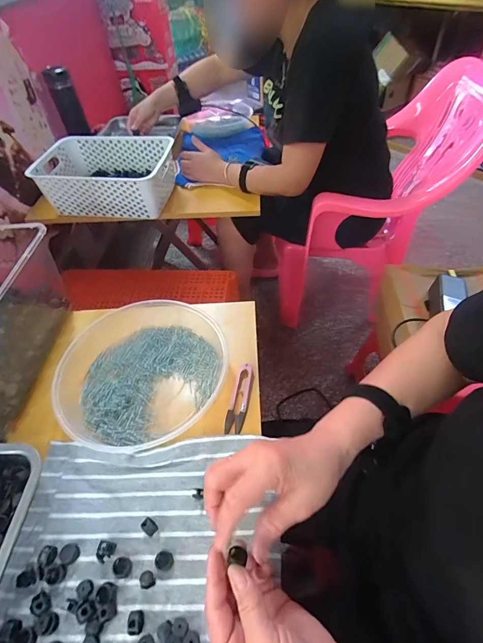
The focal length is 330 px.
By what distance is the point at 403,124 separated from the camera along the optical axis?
3.315 ft

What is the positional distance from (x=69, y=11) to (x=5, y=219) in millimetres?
998

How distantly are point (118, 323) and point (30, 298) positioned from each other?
0.175 meters

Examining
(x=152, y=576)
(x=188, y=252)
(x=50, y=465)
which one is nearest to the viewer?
(x=152, y=576)

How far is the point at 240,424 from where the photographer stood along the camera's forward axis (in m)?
0.417

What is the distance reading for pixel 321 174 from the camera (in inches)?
49.79

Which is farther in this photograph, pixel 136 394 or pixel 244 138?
pixel 244 138

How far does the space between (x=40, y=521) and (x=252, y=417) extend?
262mm

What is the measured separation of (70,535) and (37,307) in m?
0.332

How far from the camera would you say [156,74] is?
1.365 m

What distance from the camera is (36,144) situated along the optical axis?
35.14 inches

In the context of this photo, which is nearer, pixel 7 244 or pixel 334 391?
pixel 7 244

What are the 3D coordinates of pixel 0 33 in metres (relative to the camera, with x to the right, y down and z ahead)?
(-0.557, -0.666, 0.768)

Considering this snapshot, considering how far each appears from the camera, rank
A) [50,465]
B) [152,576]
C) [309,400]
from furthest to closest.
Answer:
[309,400]
[50,465]
[152,576]

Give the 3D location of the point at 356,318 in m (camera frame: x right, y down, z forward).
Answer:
(0.413, -0.012, 1.192)

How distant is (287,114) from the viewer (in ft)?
3.300

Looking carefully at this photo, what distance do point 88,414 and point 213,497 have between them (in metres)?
0.220

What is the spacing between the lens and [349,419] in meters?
0.340

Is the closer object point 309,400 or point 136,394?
point 136,394

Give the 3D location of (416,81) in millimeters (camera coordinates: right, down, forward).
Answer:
(1145, -1574, 2173)

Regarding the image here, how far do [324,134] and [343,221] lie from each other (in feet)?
1.308

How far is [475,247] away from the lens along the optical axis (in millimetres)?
1430

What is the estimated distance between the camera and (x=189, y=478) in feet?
1.246
